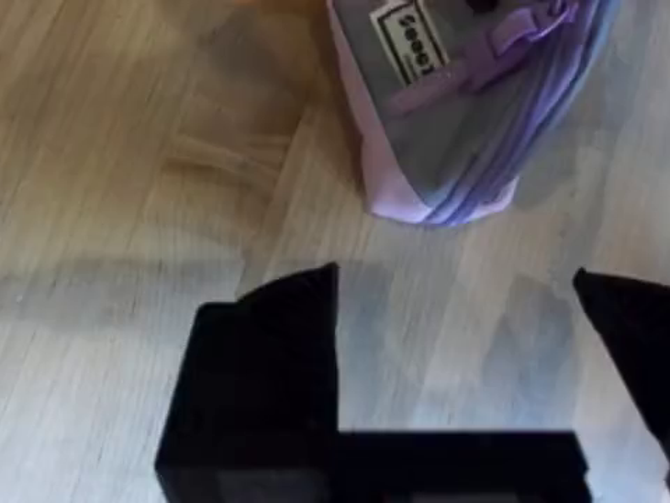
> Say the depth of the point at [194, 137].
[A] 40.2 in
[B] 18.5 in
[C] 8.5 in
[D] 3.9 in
C
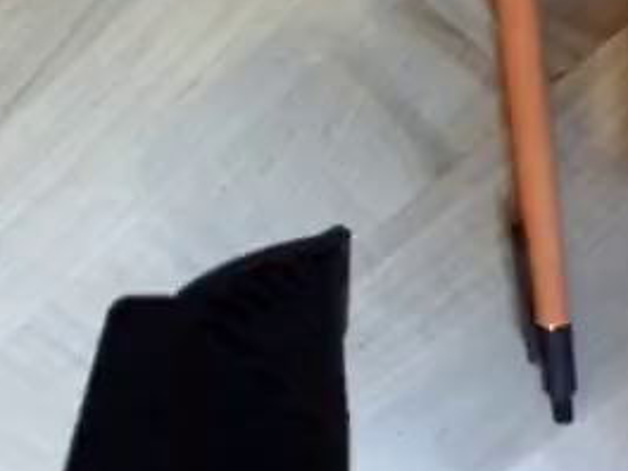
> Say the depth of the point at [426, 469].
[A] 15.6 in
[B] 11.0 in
B
